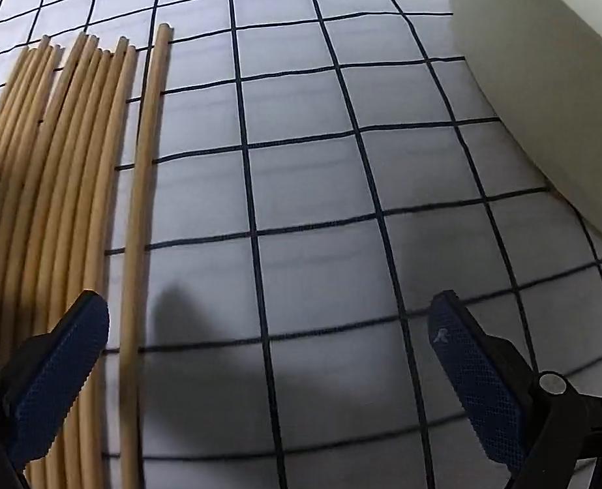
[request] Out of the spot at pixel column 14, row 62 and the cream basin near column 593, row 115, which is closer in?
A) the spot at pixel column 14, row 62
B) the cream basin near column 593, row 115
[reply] B)
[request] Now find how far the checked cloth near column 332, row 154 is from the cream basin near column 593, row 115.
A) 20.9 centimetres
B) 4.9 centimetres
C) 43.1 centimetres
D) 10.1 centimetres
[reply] D)
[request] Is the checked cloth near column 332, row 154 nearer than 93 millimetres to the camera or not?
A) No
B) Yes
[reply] A)
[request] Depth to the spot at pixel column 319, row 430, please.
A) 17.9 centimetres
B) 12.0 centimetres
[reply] B)
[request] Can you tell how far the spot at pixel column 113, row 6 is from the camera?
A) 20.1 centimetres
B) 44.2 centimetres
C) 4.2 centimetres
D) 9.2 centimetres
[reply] A)
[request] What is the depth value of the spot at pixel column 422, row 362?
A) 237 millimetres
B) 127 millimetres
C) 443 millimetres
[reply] B)
